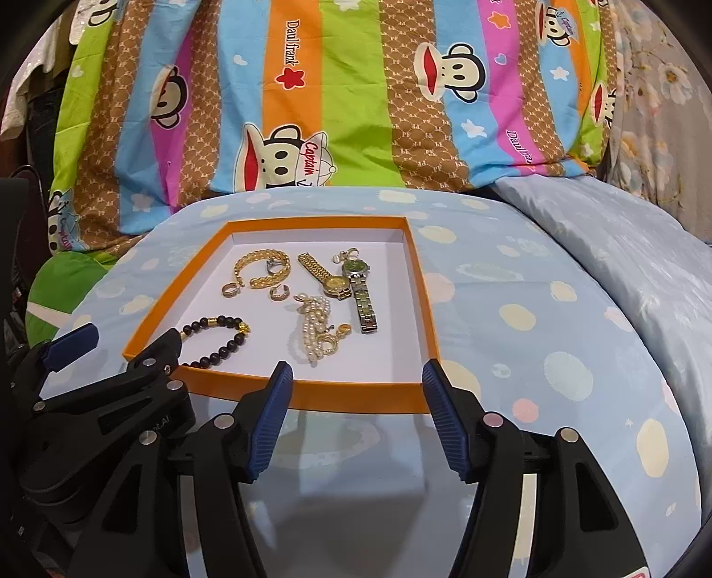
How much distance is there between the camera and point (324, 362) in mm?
179

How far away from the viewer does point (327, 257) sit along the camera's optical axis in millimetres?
280

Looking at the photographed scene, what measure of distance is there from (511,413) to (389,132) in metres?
0.56

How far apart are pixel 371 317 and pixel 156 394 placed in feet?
0.49

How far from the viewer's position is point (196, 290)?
23.3 cm

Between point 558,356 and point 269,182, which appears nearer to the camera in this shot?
point 558,356

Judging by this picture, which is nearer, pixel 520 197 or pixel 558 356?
pixel 558 356

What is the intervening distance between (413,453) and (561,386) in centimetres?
12.0

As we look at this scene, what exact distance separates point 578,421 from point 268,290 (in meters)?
0.27

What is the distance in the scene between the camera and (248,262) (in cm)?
27.4

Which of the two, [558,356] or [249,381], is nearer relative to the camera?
[249,381]

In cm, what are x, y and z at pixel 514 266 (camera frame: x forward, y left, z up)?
(27.3, -17.6, 3.7)

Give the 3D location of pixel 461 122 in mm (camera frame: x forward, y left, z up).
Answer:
(518, -244, 417)

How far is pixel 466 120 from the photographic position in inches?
20.46

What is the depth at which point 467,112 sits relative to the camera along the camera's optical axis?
0.52 meters

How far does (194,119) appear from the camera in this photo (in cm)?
49.3

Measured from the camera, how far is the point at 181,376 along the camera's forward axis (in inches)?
5.45

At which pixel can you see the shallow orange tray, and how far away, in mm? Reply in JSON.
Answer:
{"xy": [356, 398], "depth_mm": 137}

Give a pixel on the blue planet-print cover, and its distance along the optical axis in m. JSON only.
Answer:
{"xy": [556, 311], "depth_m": 0.212}
